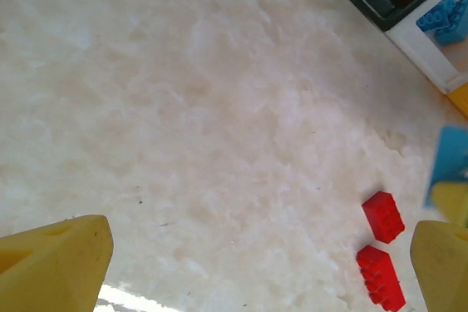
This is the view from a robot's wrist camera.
The blue brick @ [465, 10] should sit in the middle of the final image. Trimming is not allowed, only adding canvas: which side, left or right?
(a) right
(b) left
(a) right
For someone being photographed and looking back at this camera, is the blue brick @ [465, 10] on their left or right?
(a) left
(b) right
(a) left
Which of the blue brick @ [465, 10] or the red lego @ [380, 208] survives longer if the picture is cropped upward from its bottom?
(a) the red lego
(b) the blue brick
(b) the blue brick
